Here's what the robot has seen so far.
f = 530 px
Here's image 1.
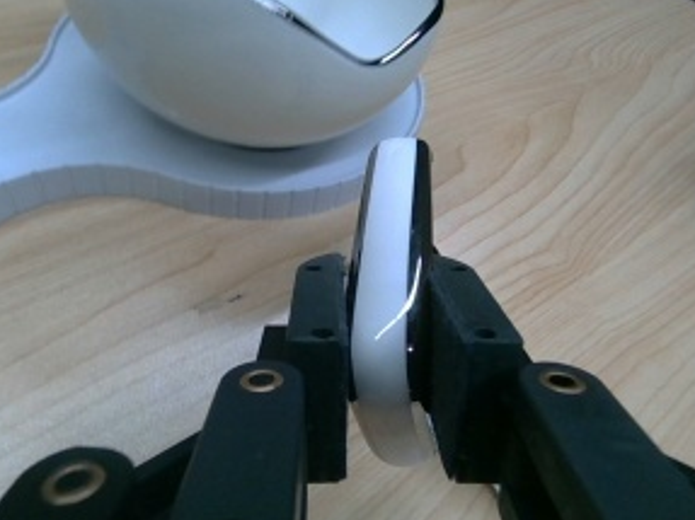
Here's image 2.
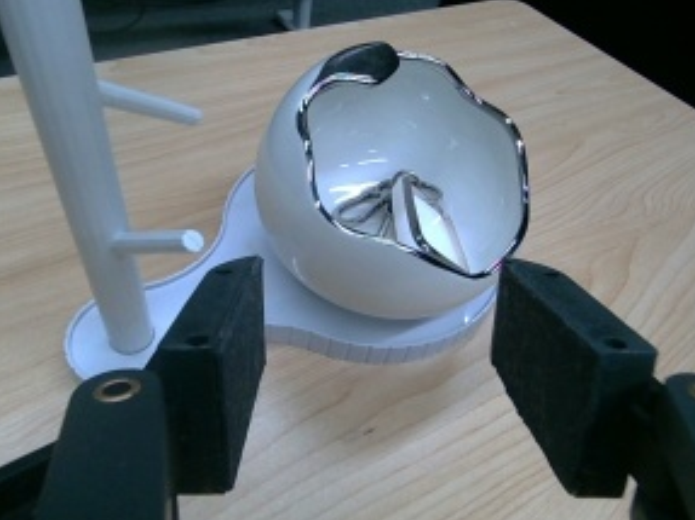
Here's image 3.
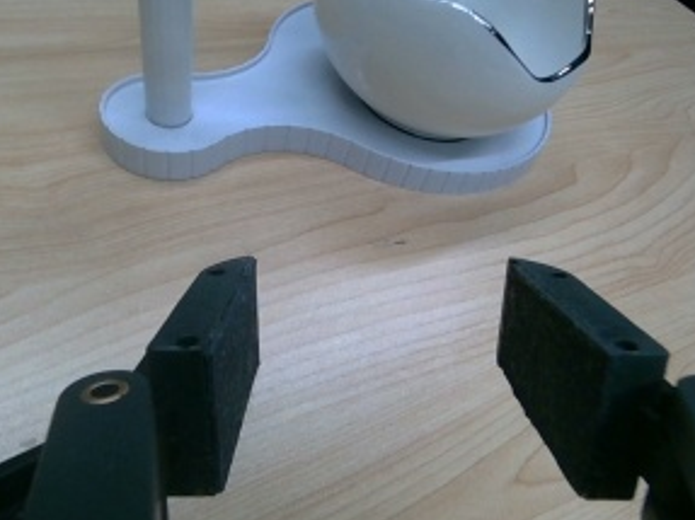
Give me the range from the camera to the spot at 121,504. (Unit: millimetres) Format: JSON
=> {"value_mm": 49}
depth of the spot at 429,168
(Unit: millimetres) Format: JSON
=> {"value_mm": 331}
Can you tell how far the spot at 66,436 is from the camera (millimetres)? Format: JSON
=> {"value_mm": 57}
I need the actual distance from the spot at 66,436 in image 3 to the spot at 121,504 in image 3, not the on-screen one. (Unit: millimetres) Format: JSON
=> {"value_mm": 14}
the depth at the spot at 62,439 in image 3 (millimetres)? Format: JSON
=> {"value_mm": 57}
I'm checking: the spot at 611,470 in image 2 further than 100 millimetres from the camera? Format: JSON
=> {"value": false}
